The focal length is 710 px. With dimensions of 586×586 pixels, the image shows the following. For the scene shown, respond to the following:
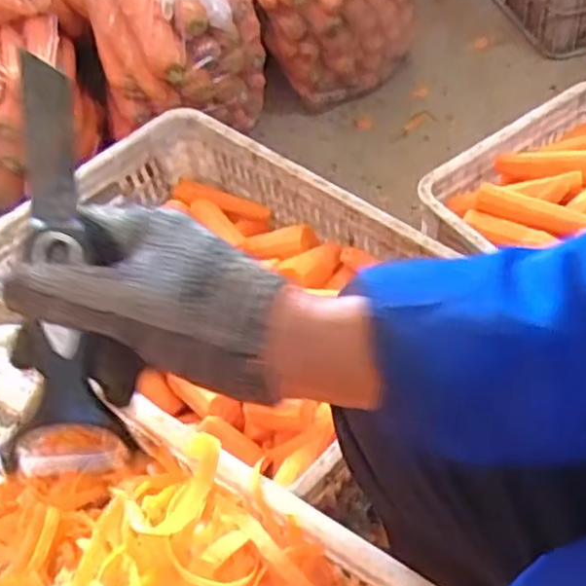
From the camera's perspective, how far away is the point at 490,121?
139.1 centimetres

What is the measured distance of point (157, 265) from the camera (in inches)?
13.27

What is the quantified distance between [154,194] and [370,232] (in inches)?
14.03

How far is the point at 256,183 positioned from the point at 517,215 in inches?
14.46

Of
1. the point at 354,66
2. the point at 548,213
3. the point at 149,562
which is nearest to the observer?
the point at 149,562

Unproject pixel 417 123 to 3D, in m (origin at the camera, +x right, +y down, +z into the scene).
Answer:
(0.237, -0.313, 1.363)

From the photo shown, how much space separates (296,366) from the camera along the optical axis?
1.116 feet

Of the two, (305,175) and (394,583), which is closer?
(394,583)

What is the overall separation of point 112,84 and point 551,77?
848 mm

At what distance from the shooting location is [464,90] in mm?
1407

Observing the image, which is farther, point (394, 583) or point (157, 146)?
point (157, 146)

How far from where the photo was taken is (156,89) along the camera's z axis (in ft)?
4.183

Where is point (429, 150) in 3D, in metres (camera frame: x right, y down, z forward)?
(0.258, -0.261, 1.345)

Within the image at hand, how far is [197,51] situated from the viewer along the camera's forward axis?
4.134ft

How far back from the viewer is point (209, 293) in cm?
33.0

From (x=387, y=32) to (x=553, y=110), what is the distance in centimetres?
55.5

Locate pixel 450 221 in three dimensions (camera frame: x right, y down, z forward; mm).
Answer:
(183, -82, 822)

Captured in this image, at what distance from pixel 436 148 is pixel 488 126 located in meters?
0.126

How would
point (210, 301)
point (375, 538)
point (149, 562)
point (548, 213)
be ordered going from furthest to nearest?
point (548, 213)
point (375, 538)
point (149, 562)
point (210, 301)

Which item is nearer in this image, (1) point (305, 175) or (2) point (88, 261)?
(2) point (88, 261)

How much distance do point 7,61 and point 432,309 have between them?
1133mm

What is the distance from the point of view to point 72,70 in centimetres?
141.5

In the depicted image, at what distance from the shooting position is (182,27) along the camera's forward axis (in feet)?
4.084
